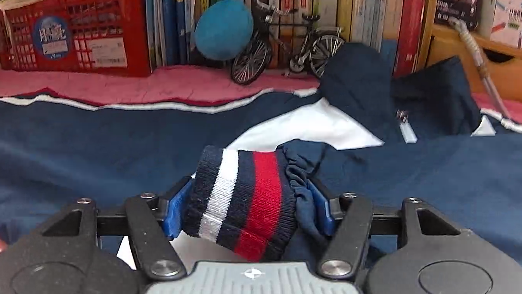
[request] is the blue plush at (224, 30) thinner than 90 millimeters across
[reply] yes
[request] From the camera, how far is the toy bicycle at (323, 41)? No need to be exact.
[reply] about 348 millimeters
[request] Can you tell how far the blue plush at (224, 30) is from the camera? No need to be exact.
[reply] about 314 millimeters
